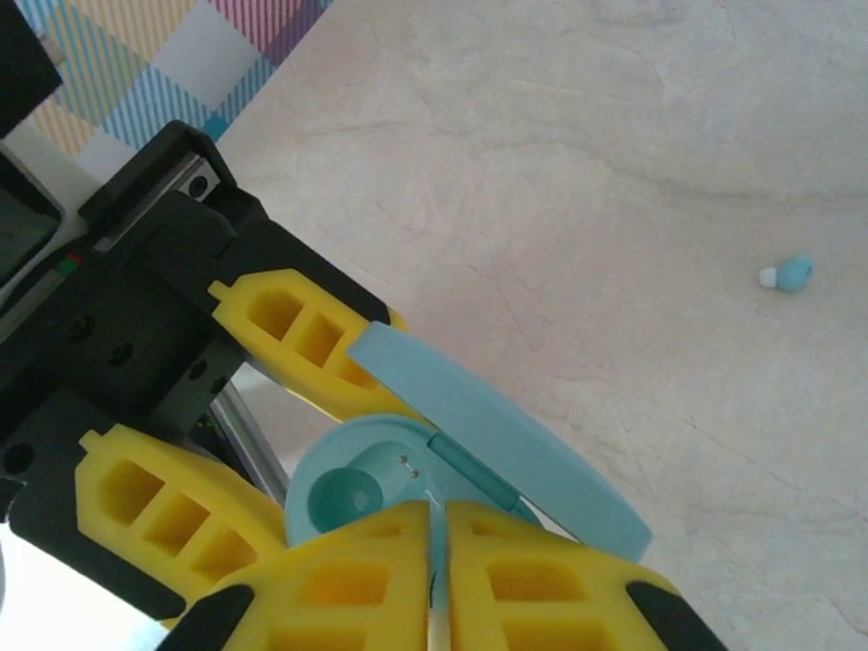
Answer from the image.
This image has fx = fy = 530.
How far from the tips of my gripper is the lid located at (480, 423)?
25 mm.
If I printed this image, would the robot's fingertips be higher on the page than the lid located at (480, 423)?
No.
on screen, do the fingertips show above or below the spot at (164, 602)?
Above.
